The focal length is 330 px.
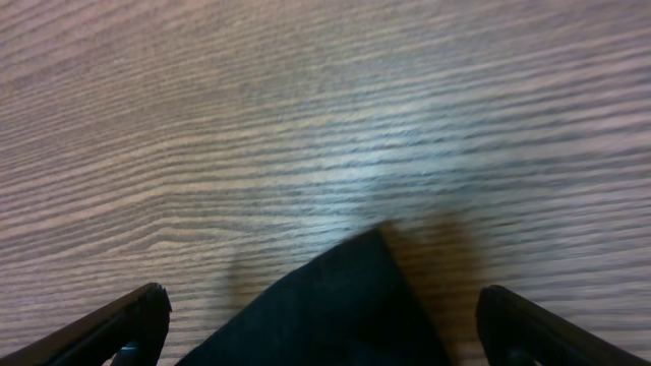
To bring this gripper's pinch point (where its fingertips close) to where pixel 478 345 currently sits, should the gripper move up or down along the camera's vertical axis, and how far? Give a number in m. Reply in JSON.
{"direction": "down", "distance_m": 0.018}

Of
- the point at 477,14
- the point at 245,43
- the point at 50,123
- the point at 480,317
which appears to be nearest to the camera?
the point at 480,317

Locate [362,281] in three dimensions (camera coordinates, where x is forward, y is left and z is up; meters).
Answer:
(0.117, -0.014, -0.035)

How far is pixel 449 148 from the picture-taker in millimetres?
117

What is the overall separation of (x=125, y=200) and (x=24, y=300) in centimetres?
7.0

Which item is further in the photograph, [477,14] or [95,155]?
[95,155]

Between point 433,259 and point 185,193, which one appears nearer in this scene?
point 433,259

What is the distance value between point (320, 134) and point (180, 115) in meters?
0.066

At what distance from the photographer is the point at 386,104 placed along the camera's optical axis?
0.124 meters

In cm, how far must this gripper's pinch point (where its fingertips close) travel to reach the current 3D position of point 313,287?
2.7

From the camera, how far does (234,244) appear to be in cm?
13.1

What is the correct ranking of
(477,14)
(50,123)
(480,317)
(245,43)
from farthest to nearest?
(50,123) → (245,43) → (477,14) → (480,317)

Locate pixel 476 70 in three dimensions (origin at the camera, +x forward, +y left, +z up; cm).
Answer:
(11.8, -5.5, 4.0)

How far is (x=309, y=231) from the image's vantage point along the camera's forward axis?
0.125 m

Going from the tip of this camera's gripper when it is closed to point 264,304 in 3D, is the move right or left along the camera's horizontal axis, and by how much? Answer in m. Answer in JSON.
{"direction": "left", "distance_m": 0.022}

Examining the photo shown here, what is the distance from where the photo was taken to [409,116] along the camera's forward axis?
0.122 m

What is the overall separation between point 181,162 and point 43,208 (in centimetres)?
7.9

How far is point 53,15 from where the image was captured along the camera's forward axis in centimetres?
17.4

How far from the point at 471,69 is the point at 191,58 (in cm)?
11.8

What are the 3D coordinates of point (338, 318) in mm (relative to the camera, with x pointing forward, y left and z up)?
(118, -6, -49)

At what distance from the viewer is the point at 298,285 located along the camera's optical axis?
0.403 feet

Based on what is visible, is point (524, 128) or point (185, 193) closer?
point (524, 128)

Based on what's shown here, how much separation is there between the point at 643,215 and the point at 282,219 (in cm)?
11.7

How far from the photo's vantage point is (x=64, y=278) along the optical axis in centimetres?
14.9

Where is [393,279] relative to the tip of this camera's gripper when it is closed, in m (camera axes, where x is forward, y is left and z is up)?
(0.020, -0.025, 0.001)

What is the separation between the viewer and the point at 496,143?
0.371ft

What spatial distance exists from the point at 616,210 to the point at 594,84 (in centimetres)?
4.2
